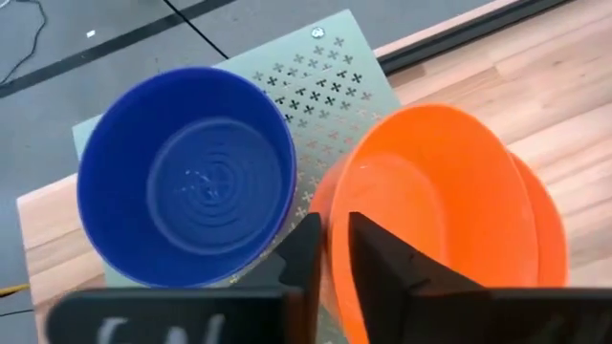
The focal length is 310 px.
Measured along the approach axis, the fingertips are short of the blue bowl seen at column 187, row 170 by 10.5 centimeters.
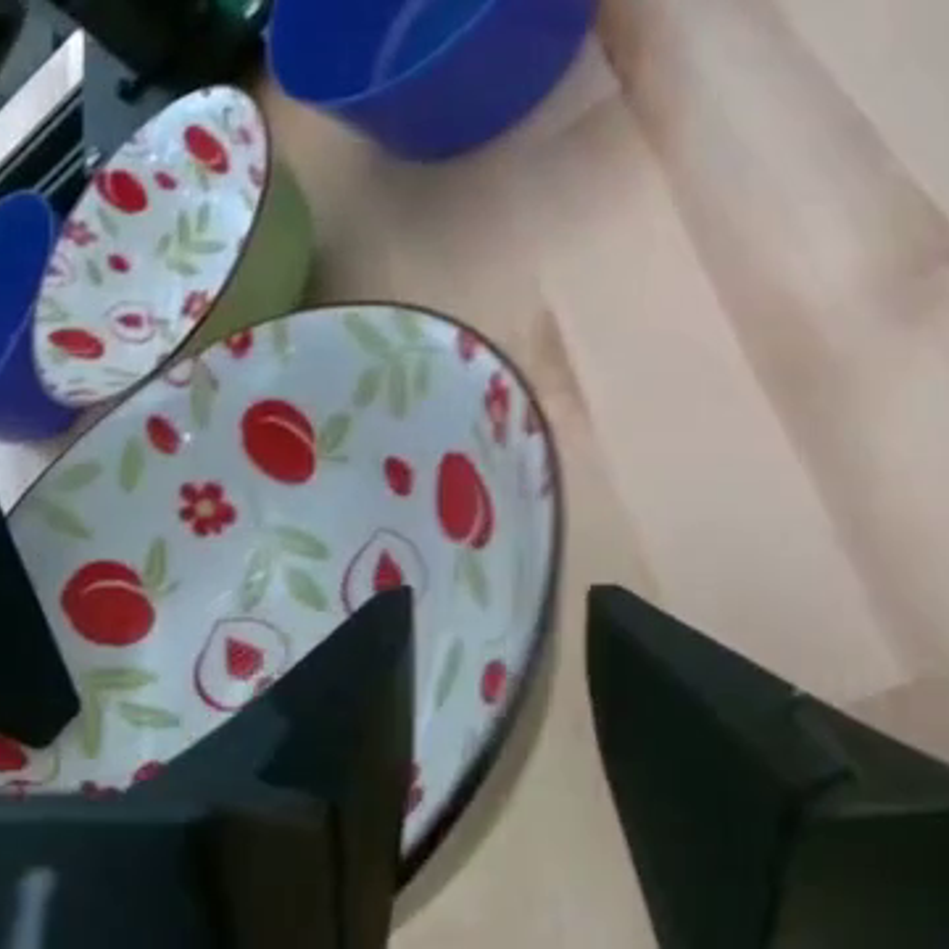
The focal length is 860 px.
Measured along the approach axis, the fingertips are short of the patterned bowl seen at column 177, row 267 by 25.3 centimeters.
